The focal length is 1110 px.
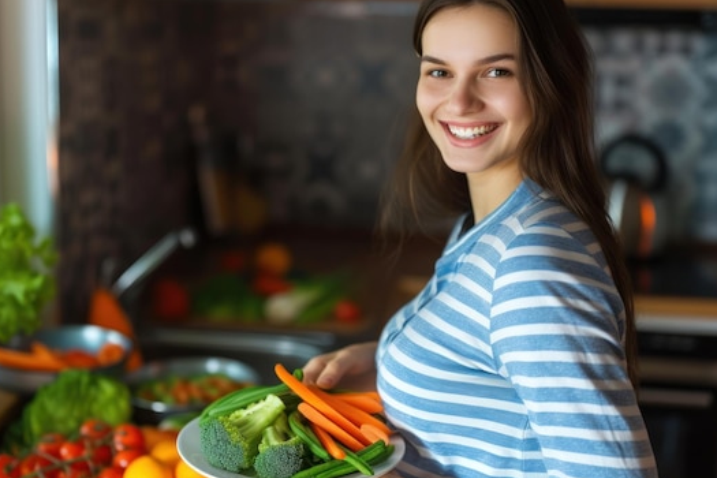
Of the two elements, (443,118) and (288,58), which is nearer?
(443,118)

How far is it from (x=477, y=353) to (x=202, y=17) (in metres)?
2.43

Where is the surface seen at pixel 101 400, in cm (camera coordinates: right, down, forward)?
(-42, 27, 183)

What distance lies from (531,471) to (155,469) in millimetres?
553

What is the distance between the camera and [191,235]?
3.31 m

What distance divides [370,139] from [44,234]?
1486 mm

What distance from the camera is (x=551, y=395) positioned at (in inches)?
45.3

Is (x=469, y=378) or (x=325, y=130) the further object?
(x=325, y=130)

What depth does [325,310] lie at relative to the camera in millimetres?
2666

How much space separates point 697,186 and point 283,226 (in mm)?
1315

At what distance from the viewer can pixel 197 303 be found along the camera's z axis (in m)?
2.72

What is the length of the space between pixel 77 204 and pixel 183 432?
1.11 m

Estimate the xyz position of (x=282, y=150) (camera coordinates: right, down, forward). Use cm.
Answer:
(-25, -28, 360)

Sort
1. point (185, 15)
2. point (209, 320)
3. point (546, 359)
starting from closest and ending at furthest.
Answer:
point (546, 359) → point (209, 320) → point (185, 15)

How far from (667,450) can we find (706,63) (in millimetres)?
1263

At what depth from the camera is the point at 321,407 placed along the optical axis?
1414mm

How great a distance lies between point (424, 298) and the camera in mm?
1452

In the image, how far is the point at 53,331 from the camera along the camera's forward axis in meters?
2.14

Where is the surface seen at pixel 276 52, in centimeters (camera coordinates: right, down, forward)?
(-26, -59, 354)

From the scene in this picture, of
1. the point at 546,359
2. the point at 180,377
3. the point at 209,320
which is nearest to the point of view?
the point at 546,359

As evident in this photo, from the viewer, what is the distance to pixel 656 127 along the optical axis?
3.45 metres

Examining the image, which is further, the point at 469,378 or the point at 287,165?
the point at 287,165

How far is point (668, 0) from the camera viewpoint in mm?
2906
